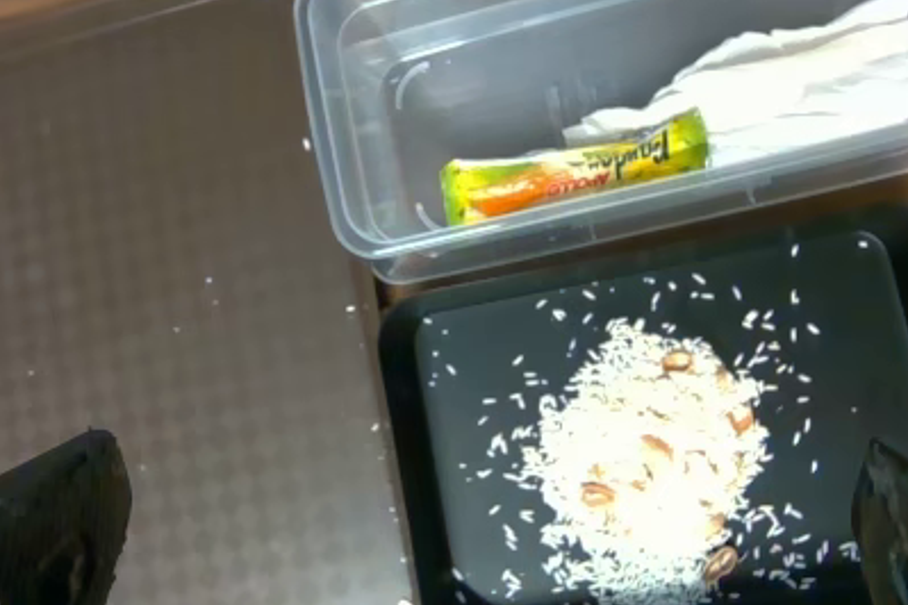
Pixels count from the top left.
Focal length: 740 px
Laterally, the black tray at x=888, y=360 lies away from the gripper tips by 20 centimetres to the right.
The black tray is at a depth of 36 centimetres.
Measured at the fingertips, my distance to the snack wrapper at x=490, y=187 is 28 centimetres.
